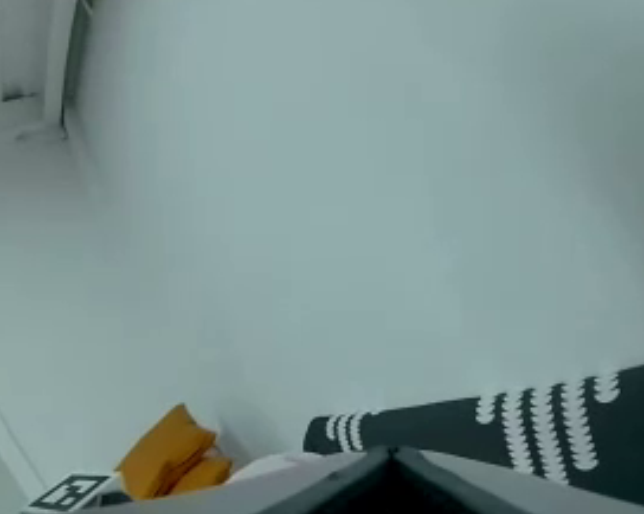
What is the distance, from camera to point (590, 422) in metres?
0.486

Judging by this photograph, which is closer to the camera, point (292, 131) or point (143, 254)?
point (292, 131)

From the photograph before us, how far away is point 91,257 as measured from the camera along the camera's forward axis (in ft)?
6.092

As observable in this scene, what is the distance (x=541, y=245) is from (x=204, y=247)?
1125mm

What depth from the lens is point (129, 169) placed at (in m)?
1.619

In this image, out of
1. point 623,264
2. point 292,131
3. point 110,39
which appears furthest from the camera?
point 110,39

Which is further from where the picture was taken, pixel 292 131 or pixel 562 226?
pixel 292 131

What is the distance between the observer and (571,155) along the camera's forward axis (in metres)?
0.457

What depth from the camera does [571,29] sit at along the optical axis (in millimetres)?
397

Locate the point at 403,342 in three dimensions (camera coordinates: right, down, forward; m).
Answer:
(0.191, 0.204, 0.816)

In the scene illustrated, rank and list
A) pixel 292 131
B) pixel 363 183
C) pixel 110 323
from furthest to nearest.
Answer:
pixel 110 323 → pixel 292 131 → pixel 363 183

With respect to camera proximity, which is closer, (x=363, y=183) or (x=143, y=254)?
(x=363, y=183)

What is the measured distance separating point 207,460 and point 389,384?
2.937 ft

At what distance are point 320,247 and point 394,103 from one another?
0.398 m

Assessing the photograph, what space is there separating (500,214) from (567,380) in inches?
13.89

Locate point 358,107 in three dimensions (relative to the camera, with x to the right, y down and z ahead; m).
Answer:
(0.069, -0.307, 0.704)

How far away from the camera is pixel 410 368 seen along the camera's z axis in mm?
827

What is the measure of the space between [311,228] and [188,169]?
1.971 feet

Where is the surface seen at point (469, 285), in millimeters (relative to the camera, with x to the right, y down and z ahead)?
(287, 55, 653)

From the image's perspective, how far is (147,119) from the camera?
4.446 feet

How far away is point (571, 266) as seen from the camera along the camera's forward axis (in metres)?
0.505

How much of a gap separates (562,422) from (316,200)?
72.1 centimetres

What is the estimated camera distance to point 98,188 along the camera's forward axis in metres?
2.020
